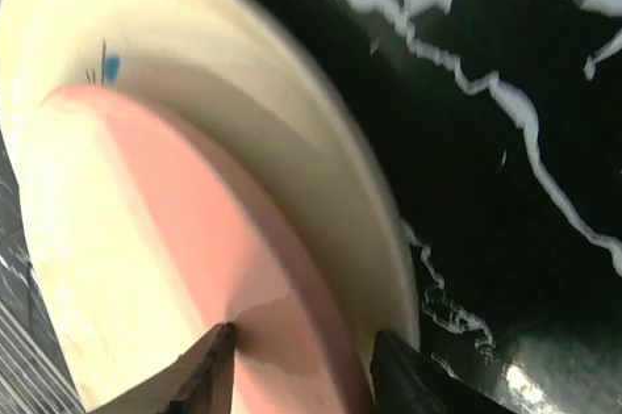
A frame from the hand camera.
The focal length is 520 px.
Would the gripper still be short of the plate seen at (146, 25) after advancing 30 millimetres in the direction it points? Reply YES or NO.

YES.

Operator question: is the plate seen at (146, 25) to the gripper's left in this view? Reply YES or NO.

YES.

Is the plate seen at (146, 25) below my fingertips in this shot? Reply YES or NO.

NO.

